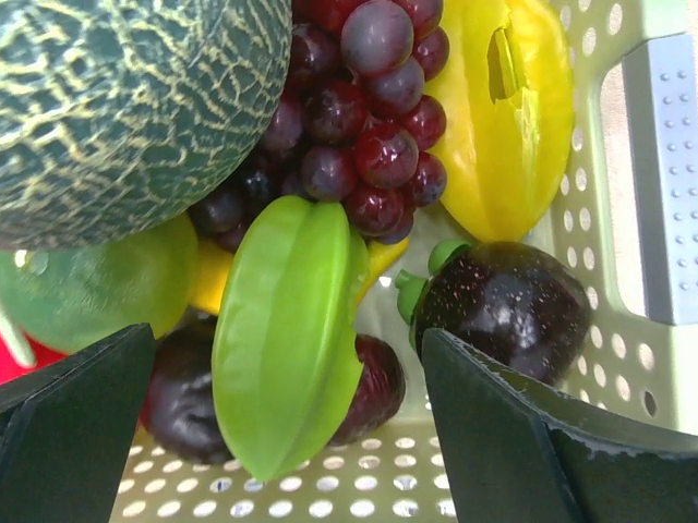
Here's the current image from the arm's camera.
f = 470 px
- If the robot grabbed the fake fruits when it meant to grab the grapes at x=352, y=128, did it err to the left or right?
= right
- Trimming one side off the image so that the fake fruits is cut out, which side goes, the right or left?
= right
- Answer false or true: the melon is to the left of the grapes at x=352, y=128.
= true
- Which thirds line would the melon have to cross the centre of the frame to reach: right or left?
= right
